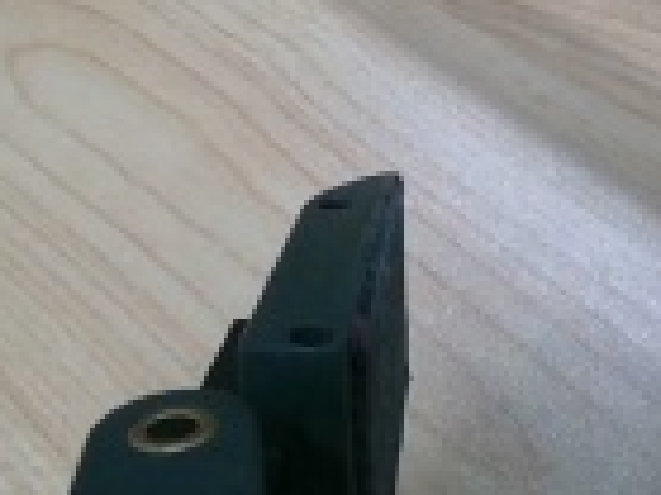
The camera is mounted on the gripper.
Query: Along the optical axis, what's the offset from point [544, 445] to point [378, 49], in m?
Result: ~0.038 meters
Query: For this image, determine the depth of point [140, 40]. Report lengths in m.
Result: ~0.162 meters
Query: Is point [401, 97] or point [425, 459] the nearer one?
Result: Point [425, 459]
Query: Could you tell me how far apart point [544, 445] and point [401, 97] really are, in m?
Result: ~0.055 meters
